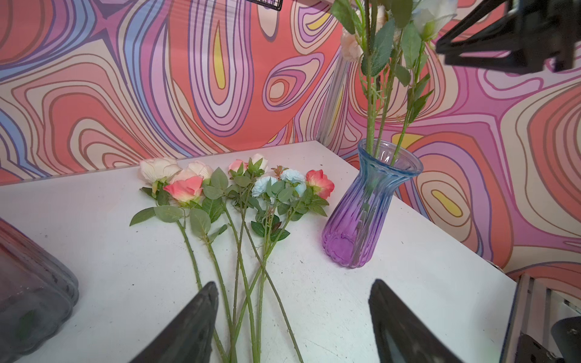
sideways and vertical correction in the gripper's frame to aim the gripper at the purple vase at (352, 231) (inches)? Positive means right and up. 4.4, -6.2
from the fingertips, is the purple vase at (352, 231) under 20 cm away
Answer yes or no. no
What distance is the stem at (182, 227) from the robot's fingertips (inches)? 14.4
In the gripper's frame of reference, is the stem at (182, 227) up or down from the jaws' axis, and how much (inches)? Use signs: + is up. -6.5
